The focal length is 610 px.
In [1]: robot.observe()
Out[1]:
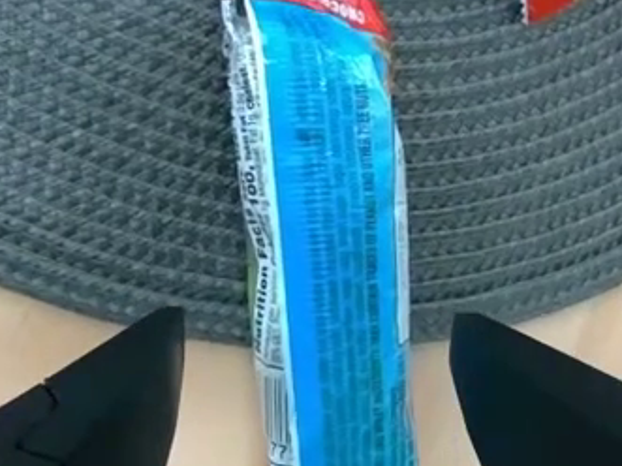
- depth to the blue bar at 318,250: 11.7 centimeters.
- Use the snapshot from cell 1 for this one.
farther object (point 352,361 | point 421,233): Point 421,233.
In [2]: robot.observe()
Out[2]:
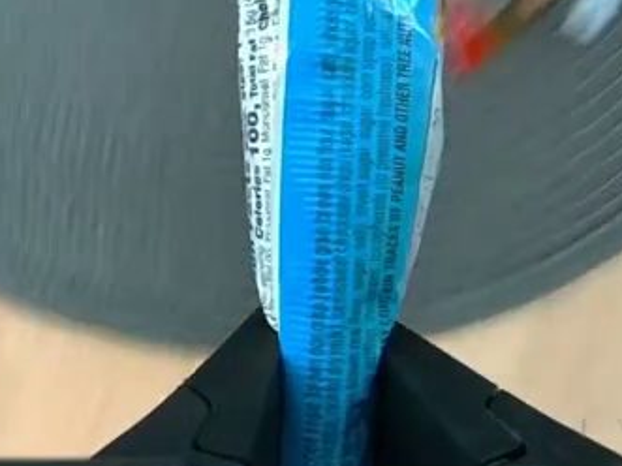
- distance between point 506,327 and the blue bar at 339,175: 11.9 centimeters.
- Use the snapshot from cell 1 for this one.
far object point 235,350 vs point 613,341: Point 613,341.
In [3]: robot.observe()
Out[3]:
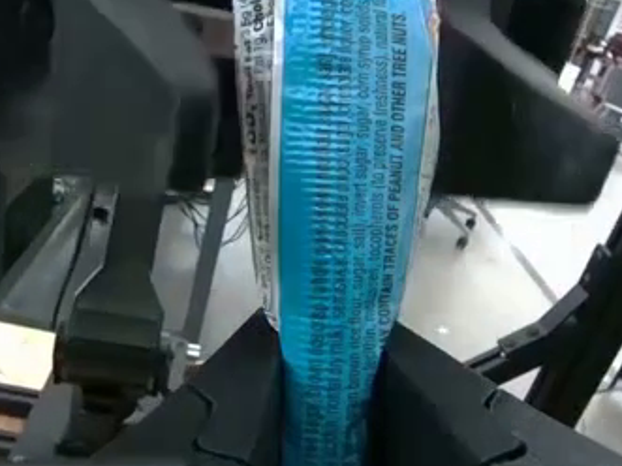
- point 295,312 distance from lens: 8.5 centimeters.
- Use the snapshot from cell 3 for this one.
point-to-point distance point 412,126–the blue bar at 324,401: 4.0 centimeters.
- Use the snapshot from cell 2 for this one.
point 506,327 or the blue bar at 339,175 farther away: Point 506,327.
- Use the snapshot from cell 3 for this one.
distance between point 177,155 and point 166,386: 44.6 centimeters.
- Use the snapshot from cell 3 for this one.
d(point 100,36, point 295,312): 4.7 centimeters.
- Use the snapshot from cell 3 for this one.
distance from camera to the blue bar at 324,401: 8.6 centimeters.
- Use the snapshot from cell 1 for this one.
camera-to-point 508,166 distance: 15.0 centimeters.
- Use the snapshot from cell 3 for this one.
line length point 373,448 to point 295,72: 5.5 centimeters.
